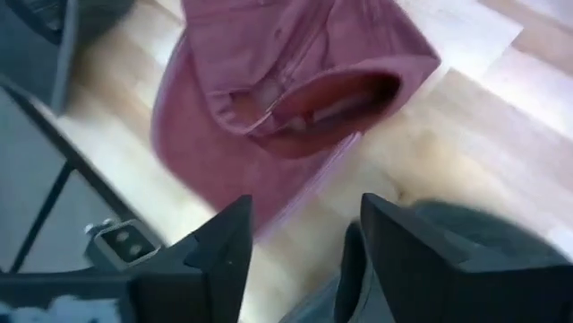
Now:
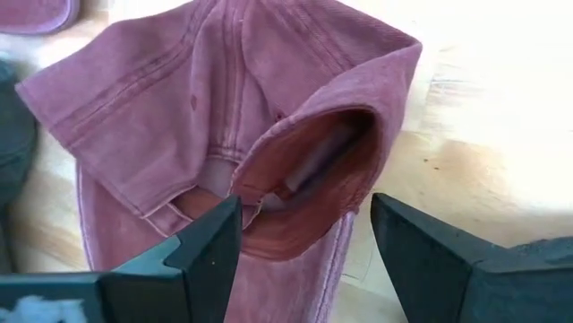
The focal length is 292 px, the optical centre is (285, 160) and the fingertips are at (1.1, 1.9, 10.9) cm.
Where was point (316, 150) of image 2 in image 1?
[345, 99]
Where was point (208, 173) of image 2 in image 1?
[262, 86]
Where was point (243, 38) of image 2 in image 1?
[334, 4]
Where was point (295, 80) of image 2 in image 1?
[353, 49]
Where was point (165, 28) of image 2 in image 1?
out of view
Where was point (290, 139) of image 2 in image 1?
[336, 82]
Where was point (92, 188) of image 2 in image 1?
[183, 57]
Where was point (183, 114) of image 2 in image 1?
[267, 37]
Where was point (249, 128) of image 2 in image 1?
[306, 67]
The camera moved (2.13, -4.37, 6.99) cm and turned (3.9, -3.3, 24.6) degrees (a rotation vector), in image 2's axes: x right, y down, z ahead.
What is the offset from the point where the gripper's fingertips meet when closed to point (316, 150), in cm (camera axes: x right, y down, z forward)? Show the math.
Same point in image 1: (345, 99)
Lens distortion: small
With the camera's turn undone = (345, 99) rotated by (-3.9, 3.3, -24.6) degrees = (335, 96)
Shift in y = 96 - 150 = -54 px
Pixels from centre = 96 - 160 = -64 px
Depth = (focal length * move down - pixels from centre * move ahead) / shift = (292 * (-4.37) - (-64) * 6.99) / (-54) = (-1276.04 - (-447.36)) / (-54) = -828.68 / (-54) = 15.3 cm
Right of the camera = (x - centre x) * depth / focal length = (316 - 285) * 15.3 / 292 = 1.6 cm
Down from the camera = (y - centre y) * depth / focal length = (150 - 160) * 15.3 / 292 = -0.5 cm
From the fingertips = (right, down, depth) - fingertips = (1.6, -0.5, 15.3) - (1.1, 1.9, 10.9) = (0.5, -2.4, 4.4) cm
If I closed now, would that point be between the fingertips? no
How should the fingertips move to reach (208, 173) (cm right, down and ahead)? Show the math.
Same point in image 1: (262, 86)
Lens distortion: small
With the camera's turn undone = (262, 86) rotated by (-3.9, 3.3, -24.6) degrees = (255, 119)
Shift in y = 119 - 173 = -54 px
Pixels from centre = 119 - 160 = -41 px
Depth = (focal length * move down - pixels from centre * move ahead) / shift = (292 * (-4.37) - (-41) * 6.99) / (-54) = (-1276.04 - (-286.59)) / (-54) = -989.45 / (-54) = 18.3 cm
Right of the camera = (x - centre x) * depth / focal length = (208 - 285) * 18.3 / 292 = -4.8 cm
Down from the camera = (y - centre y) * depth / focal length = (173 - 160) * 18.3 / 292 = 0.8 cm
From the fingertips = (right, down, depth) - fingertips = (-4.8, 0.8, 18.3) - (1.1, 1.9, 10.9) = (-5.9, -1.1, 7.4) cm
If I closed now, would that point be between the fingertips? no
